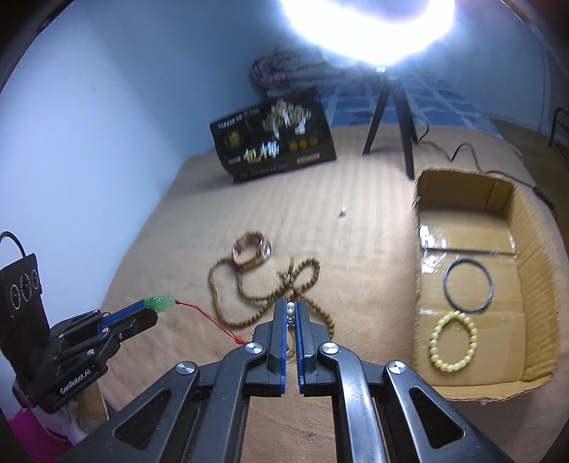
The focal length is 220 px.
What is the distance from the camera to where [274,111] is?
360 millimetres

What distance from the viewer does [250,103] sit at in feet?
3.120

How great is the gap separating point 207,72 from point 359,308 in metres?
1.007

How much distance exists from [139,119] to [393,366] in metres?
0.767

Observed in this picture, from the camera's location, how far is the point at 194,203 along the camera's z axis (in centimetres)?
49.5

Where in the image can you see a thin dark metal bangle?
(448,271)

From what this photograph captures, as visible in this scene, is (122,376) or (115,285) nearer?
(122,376)

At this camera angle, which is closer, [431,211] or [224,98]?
[431,211]

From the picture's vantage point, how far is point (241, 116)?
1.240 feet

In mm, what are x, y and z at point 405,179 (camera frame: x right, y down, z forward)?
(207, -118, 325)

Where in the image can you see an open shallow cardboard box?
(533, 256)

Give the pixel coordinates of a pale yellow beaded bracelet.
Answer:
[433,342]

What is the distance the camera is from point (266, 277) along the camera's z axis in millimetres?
299

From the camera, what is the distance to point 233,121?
38.6 centimetres

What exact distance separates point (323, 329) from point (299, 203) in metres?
0.293

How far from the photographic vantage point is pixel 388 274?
0.240 m

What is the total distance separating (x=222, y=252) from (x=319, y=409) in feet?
0.912

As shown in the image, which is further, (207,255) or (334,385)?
(207,255)

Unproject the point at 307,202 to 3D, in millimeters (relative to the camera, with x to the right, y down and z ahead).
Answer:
(35, -75, 363)

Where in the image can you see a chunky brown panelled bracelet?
(252, 253)

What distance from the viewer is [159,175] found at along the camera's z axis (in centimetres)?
58.5
